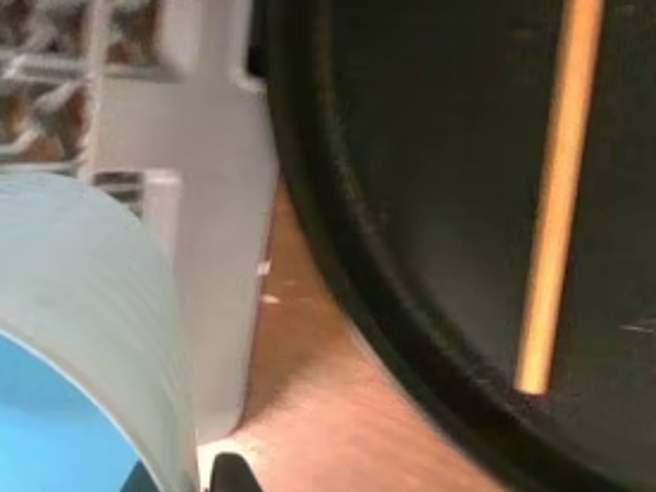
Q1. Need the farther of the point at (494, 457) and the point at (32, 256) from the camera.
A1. The farther one is the point at (494, 457).

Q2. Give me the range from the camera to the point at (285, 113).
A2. 30.6 centimeters or so.

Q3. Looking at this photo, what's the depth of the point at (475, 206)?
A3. Close to 28.9 centimeters.

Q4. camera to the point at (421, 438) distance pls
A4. I'd estimate 31.4 centimeters.

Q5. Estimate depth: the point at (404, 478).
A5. Approximately 31.9 centimeters.

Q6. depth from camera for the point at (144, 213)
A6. Around 29.3 centimeters.

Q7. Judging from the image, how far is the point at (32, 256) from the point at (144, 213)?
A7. Just about 20.8 centimeters.

